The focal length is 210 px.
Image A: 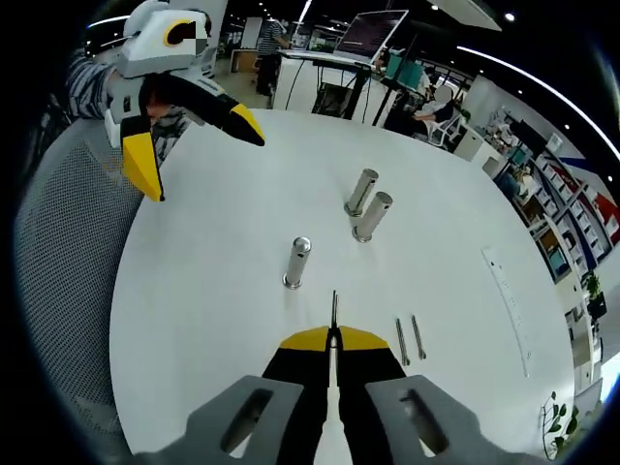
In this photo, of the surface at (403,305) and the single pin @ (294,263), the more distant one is the surface at (403,305).
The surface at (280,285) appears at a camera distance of 18.7 cm.
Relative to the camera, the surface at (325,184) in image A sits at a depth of 29.7 cm.
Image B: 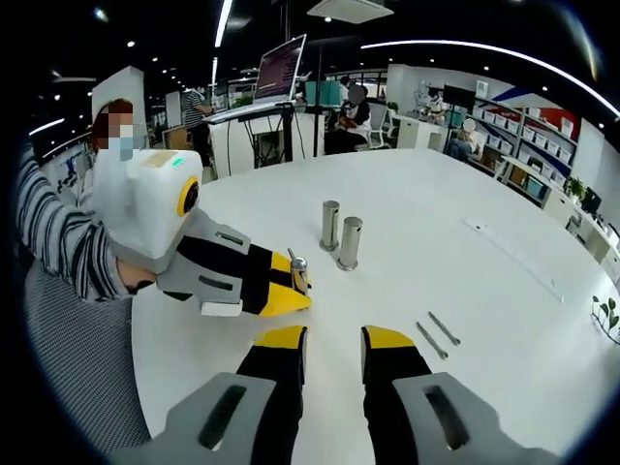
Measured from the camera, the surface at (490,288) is 21.3 cm away.
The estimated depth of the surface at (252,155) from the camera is 186.1 cm.
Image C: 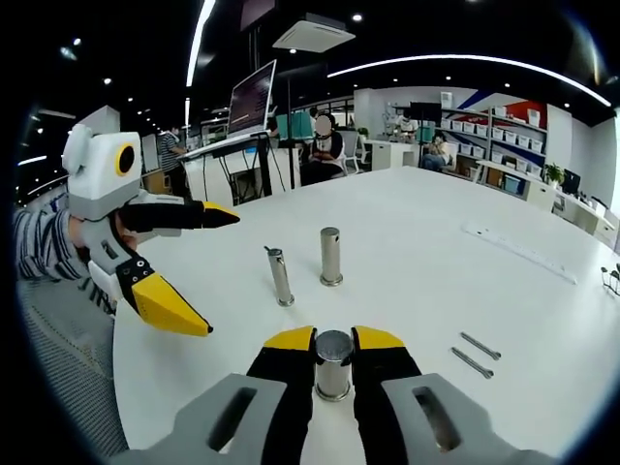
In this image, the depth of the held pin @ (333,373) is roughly 9.4 cm.
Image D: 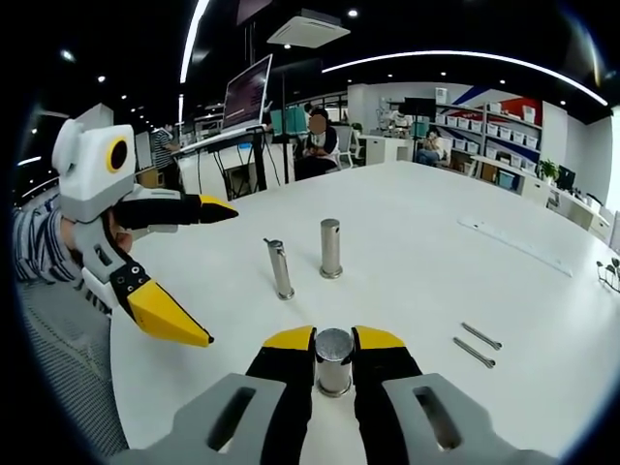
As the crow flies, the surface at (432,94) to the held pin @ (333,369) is 603.7 cm.
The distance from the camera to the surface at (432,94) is 382.5 cm.
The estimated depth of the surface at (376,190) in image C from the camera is 55.5 cm.
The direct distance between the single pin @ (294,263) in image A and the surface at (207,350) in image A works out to 10.7 cm.
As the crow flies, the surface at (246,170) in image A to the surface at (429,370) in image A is 34.8 cm.
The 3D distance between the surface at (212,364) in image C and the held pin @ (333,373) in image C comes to 11.4 cm.
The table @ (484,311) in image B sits 18.5 cm from the camera.
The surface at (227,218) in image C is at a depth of 20.8 cm.
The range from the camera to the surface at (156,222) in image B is 8.4 cm.
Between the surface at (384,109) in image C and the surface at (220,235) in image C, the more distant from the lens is the surface at (384,109) in image C.
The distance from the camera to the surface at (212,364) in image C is 13.3 cm.
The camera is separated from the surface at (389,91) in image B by 455.3 cm.
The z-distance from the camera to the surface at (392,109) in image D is 471.1 cm.
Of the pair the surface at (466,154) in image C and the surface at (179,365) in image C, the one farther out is the surface at (466,154) in image C.
